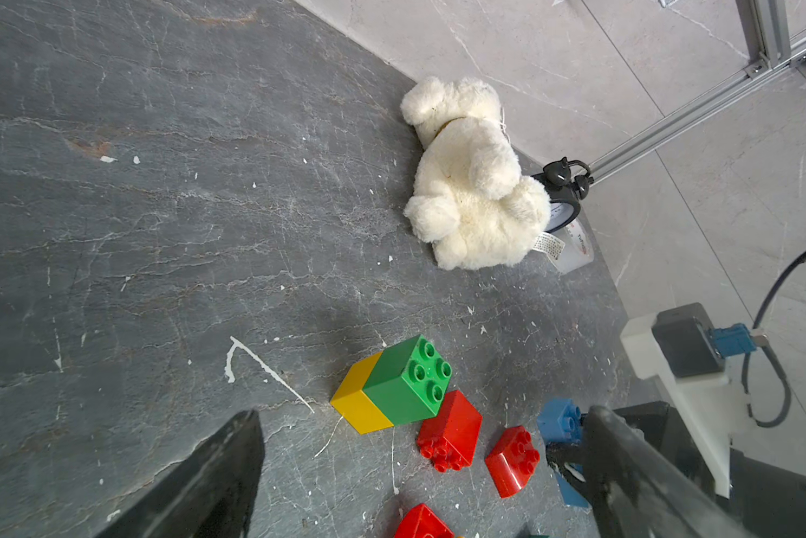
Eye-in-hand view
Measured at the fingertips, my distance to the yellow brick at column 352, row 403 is 16.1 centimetres.
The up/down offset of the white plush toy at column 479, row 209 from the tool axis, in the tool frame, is 6.8 centimetres down.
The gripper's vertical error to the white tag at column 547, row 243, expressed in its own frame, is 10.6 centimetres down.
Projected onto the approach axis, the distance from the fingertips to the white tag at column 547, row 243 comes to 28.5 centimetres.
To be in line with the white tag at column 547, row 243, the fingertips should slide 13.7 centimetres to the right.
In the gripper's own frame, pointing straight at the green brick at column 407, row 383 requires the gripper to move down.
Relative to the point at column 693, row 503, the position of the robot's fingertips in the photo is higher.
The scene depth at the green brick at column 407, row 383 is 20.6 centimetres.
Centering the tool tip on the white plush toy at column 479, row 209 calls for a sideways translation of 6.0 centimetres to the right.
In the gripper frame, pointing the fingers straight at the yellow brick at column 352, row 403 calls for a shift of 4.5 centimetres to the left and 11.6 centimetres down.
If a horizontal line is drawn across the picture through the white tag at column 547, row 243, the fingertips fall below it.
